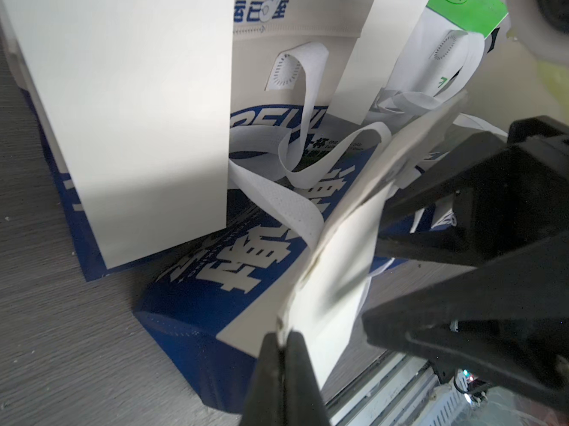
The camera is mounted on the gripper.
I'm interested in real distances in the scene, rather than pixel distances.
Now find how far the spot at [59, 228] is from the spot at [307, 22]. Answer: 0.270m
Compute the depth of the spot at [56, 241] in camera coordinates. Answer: 0.260m
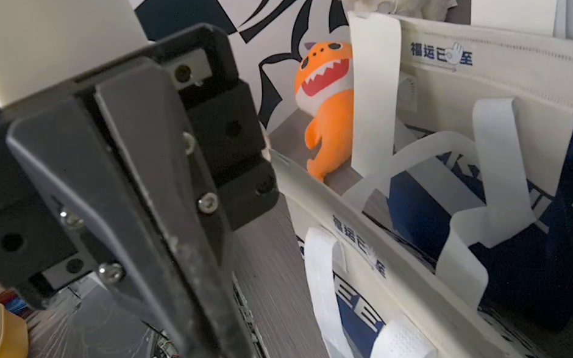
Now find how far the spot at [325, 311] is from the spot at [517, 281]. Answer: 0.166m
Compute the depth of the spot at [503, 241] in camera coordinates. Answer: 0.296m
